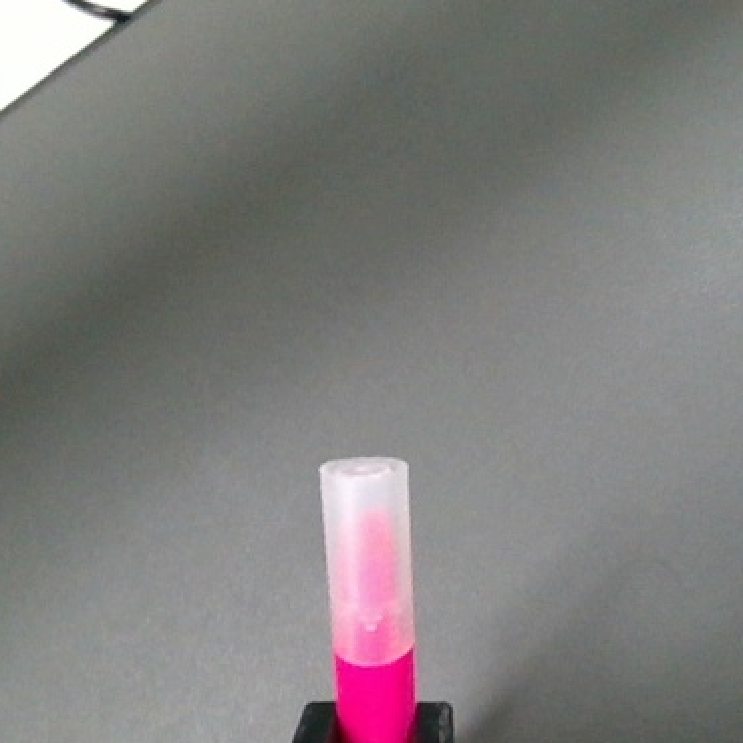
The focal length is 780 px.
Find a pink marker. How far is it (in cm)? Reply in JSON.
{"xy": [363, 490], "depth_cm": 13.0}
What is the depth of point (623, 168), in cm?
35.4
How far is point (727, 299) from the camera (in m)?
0.337
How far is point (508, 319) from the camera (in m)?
0.336
